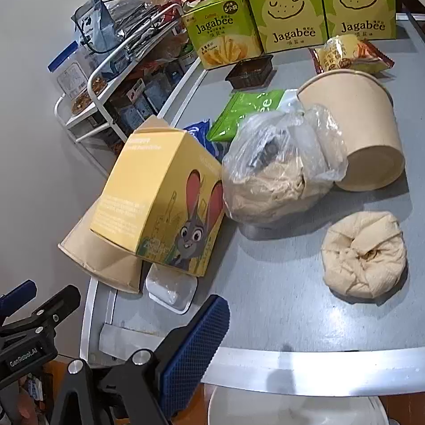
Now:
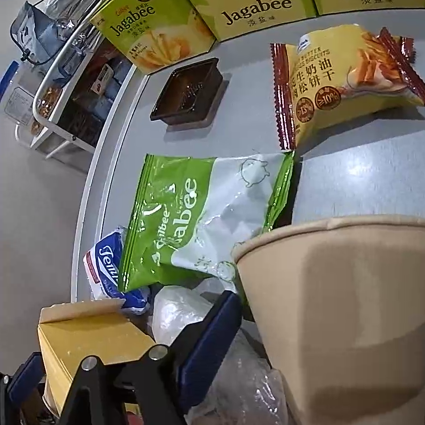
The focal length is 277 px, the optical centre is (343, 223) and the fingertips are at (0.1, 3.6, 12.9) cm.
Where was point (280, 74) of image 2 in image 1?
[316, 58]
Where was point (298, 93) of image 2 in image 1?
[329, 63]
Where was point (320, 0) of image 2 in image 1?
[331, 32]
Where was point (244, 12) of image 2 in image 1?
[286, 35]
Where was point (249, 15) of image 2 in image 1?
[289, 38]
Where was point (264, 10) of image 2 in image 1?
[299, 36]
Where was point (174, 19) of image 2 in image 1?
[243, 30]
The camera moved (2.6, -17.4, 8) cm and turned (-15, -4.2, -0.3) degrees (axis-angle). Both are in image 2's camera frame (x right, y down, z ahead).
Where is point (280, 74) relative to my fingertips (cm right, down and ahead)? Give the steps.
Match in image 1: (316, 58)
Lens distortion: too large to triangulate
Depth by eye ~ 14.5 cm
Right of the camera ~ -3.8 cm
Down from the camera ~ -8.9 cm
From the fingertips = (right, down, depth) - fingertips = (-3.8, -8.9, 14.5) - (0.1, 3.6, 12.9) = (-3.9, -12.5, 1.6) cm
If I closed now, would that point be between the fingertips? no
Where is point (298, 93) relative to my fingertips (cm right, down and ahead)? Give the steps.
Match in image 1: (329, 63)
Lens distortion: too large to triangulate
Depth by eye ~ 13.8 cm
Right of the camera ~ -2.5 cm
Down from the camera ~ -7.1 cm
From the fingertips = (right, down, depth) - fingertips = (-2.5, -7.1, 13.8) - (0.1, 3.6, 12.9) = (-2.6, -10.7, 0.9) cm
If I closed now, would that point be between the fingertips? no
